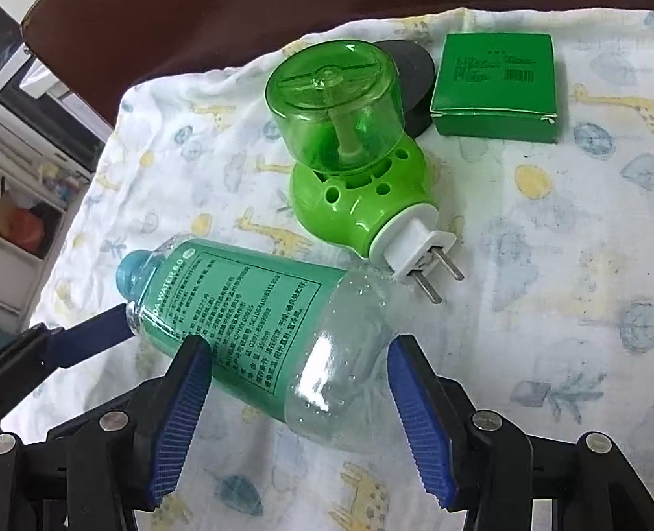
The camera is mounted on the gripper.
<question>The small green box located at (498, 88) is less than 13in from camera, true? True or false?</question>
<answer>True</answer>
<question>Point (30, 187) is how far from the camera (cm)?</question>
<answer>171.9</answer>
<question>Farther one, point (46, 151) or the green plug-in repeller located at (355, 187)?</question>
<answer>point (46, 151)</answer>
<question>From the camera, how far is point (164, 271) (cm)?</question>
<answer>14.0</answer>
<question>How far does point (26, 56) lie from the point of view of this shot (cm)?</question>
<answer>94.4</answer>
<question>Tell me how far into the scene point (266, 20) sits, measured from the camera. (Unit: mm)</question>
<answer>223</answer>
